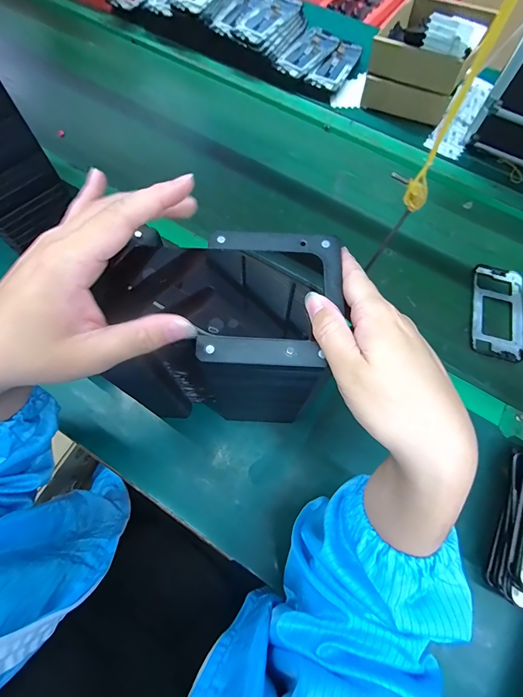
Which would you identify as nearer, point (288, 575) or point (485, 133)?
point (288, 575)

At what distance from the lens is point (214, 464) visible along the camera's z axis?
1.359 feet

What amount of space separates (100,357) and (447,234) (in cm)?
60.1

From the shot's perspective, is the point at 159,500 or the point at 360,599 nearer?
the point at 360,599

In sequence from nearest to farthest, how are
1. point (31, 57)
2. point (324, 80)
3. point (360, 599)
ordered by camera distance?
point (360, 599) < point (324, 80) < point (31, 57)

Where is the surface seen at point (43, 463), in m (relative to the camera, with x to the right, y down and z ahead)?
(-0.234, 0.124, 0.359)

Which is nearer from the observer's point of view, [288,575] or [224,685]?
[224,685]

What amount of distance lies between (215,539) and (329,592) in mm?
162

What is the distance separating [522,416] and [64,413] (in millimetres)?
589

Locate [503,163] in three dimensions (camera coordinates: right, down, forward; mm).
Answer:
(454, -347, 628)

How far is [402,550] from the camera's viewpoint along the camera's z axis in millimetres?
222

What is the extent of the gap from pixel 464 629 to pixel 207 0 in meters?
1.04

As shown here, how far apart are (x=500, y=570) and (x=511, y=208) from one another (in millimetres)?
574

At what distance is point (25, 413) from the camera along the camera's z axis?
276mm

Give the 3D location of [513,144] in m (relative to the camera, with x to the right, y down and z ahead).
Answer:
(0.456, -0.370, 0.606)

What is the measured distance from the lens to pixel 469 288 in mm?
532

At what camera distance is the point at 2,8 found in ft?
2.61

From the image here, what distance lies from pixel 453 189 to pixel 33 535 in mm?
791

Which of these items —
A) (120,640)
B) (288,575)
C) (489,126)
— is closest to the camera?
(120,640)

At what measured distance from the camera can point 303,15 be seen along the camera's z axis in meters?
0.70

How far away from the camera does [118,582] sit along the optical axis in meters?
0.32

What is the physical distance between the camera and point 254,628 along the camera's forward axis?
281 mm

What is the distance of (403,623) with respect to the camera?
0.21m
